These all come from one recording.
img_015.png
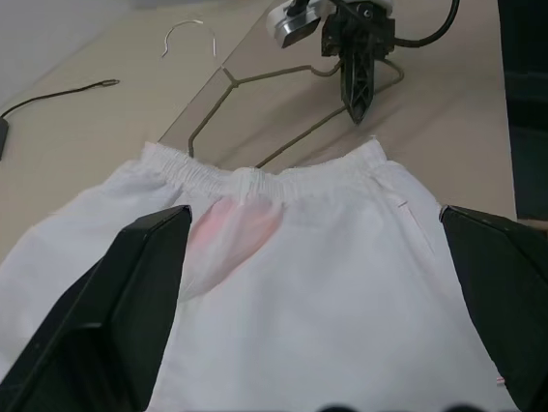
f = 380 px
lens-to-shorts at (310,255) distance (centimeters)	29.5
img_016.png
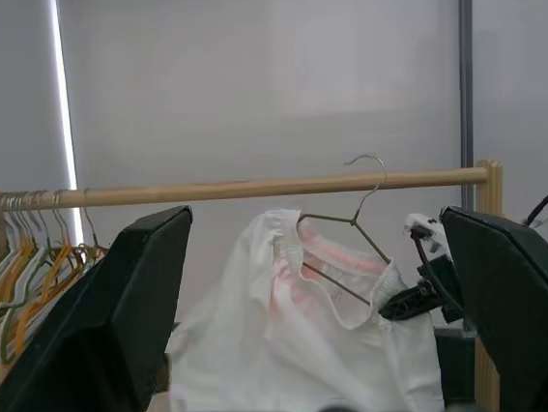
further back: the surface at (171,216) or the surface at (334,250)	surface at (334,250)
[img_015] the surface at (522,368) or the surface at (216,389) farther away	surface at (216,389)
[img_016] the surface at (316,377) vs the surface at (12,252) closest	surface at (316,377)
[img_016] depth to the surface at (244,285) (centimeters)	52.9
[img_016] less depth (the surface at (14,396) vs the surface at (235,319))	surface at (14,396)
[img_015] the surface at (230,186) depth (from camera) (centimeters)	37.1
